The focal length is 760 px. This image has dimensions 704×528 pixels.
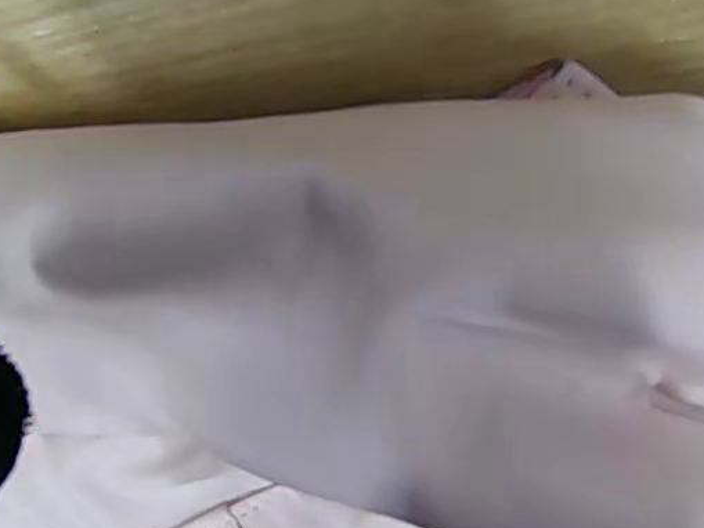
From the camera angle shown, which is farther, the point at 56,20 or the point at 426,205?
the point at 56,20

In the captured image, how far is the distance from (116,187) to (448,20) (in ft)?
0.21

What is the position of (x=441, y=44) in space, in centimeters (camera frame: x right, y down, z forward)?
(1.6, -3.9, 14.4)

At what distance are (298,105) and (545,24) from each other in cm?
5.1

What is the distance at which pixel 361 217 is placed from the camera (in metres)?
0.12

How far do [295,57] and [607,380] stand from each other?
8.4 cm

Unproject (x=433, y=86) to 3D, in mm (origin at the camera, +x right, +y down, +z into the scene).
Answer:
(16, -33, 152)

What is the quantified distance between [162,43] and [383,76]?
1.68 inches

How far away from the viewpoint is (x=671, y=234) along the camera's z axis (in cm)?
11.2

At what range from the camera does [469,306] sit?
0.373 feet

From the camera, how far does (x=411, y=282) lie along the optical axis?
4.55 inches

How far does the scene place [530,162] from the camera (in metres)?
0.12

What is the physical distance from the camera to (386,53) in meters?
0.15

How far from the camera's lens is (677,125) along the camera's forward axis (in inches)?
4.71

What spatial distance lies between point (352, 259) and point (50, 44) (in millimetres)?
81

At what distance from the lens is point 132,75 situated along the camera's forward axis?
159 mm

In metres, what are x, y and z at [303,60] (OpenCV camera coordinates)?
(-0.009, -0.038, 0.151)

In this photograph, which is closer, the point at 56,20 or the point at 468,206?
the point at 468,206

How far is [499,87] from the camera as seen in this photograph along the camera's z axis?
5.90 inches

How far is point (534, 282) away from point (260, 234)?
4.4 cm
